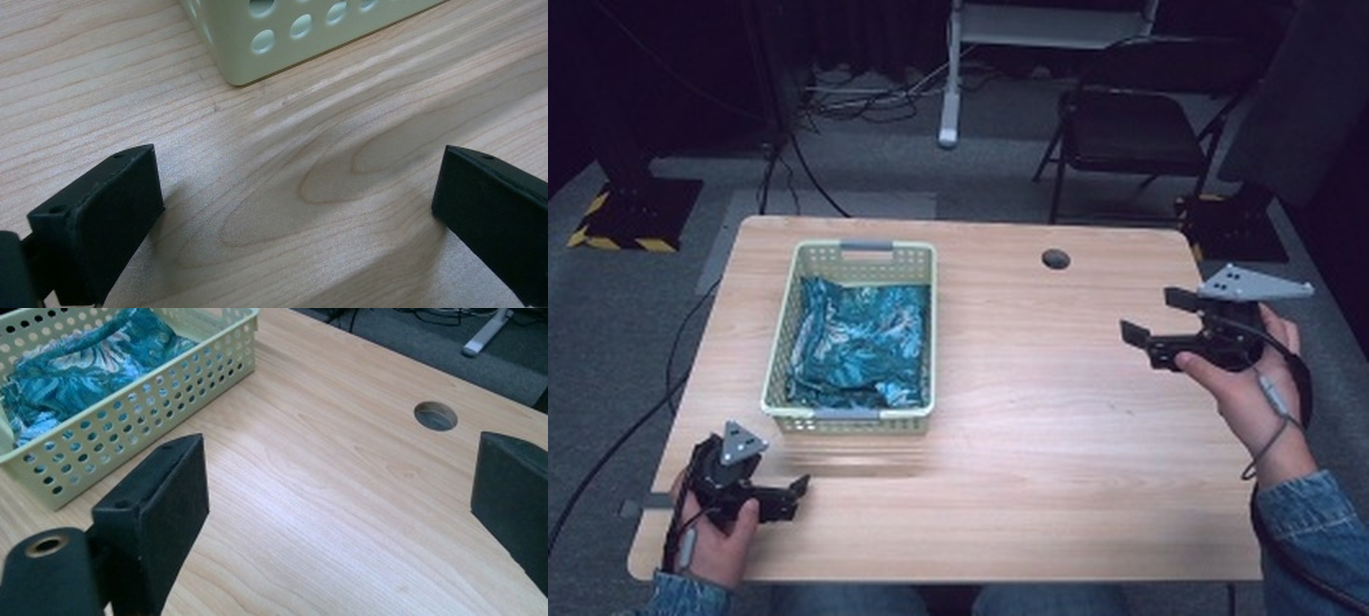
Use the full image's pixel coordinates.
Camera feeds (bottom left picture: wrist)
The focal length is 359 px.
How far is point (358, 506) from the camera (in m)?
0.330
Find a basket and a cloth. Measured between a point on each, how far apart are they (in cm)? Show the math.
Basket: pixel (194, 368), depth ≈ 36.6 cm
Cloth: pixel (81, 371), depth ≈ 40.9 cm
Gap in the image plane ≈ 14.5 cm
Depth gap = 40.9 - 36.6 = 4.3 cm
Total distance = sqrt(gap in the image plane^2 + depth gap^2) = sqrt(14.5^2 + 4.3^2) = 15.1 cm
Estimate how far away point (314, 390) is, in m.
0.439
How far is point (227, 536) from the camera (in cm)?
30.6
